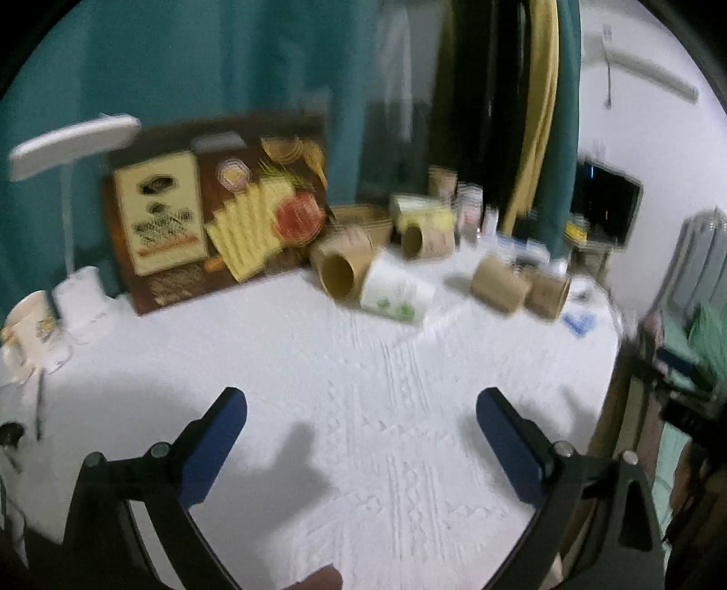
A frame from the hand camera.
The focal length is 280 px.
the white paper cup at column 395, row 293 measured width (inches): 2
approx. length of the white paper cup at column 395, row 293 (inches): 3
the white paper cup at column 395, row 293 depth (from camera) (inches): 13
